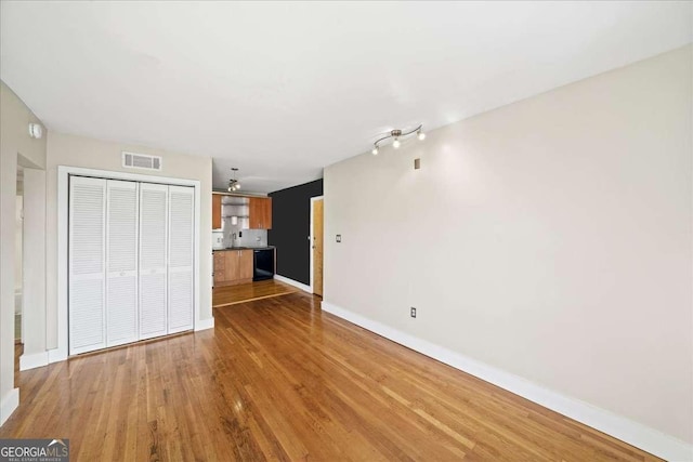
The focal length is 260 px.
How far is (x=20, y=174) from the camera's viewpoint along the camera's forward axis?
10.1 ft

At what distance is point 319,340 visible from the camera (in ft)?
10.8

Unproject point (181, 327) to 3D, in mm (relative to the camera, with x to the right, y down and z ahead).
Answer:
(-2307, 1346, 3574)

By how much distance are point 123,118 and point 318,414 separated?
3.24 metres

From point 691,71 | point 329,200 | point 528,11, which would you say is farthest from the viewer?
point 329,200

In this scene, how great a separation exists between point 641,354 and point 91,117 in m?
4.88

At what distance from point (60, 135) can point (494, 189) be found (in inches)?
183

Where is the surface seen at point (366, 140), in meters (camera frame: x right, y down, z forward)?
(0.25, -1.13, 3.19)

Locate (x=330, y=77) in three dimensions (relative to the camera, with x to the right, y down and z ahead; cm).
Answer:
(-11, -111, 184)

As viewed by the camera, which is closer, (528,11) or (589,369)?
(528,11)

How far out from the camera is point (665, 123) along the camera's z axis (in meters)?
1.61

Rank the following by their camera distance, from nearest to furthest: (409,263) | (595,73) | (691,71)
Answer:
1. (691,71)
2. (595,73)
3. (409,263)

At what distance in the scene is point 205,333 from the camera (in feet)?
11.6

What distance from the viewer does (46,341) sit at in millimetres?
2773

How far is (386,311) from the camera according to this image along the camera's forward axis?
3451 mm

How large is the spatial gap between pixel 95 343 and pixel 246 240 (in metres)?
4.52

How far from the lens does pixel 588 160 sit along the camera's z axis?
1887 millimetres

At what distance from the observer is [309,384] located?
2.38 m

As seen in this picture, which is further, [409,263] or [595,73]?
[409,263]

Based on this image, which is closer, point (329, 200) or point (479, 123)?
point (479, 123)

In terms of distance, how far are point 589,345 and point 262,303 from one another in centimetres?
461

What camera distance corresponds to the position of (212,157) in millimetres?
3850

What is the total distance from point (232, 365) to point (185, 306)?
4.75 ft
